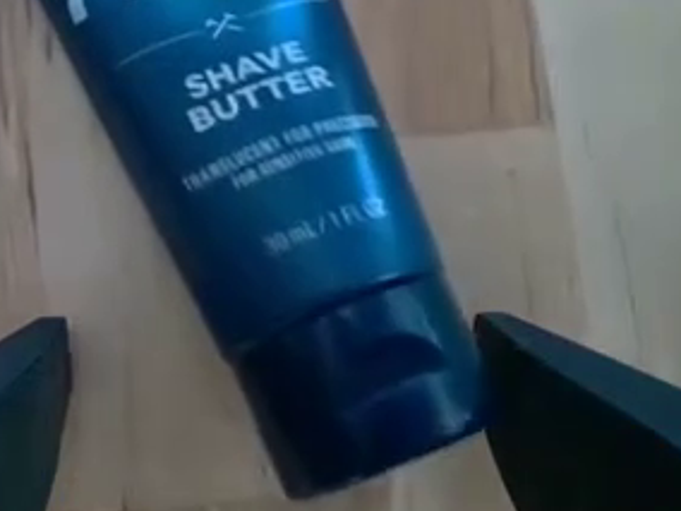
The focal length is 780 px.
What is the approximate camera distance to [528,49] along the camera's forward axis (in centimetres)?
12.5

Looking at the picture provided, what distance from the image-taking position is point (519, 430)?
9.9 cm

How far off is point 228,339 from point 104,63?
0.133 feet

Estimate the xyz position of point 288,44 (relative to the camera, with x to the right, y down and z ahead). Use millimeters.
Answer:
(-7, -27, 99)

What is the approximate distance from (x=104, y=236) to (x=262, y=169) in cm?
3.1

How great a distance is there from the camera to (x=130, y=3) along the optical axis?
0.10m

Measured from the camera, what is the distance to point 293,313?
8.7 centimetres

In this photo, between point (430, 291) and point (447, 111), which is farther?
point (447, 111)

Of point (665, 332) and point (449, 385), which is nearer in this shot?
point (449, 385)

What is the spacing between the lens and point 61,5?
0.10 meters

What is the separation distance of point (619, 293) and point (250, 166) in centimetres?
6.2

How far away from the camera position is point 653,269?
0.12 meters

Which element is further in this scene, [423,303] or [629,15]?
[629,15]

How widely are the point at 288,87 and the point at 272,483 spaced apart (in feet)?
0.18

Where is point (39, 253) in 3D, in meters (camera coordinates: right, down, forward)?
(-0.043, 0.000, 0.107)

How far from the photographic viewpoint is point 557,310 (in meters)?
0.12

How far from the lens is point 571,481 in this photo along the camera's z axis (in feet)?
0.29

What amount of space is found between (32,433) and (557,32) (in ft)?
0.32

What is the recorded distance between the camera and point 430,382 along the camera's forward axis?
0.286 feet

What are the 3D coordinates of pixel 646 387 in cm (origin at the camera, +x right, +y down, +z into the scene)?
(3.1, 1.3, 8.7)

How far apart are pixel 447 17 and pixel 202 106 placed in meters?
0.05
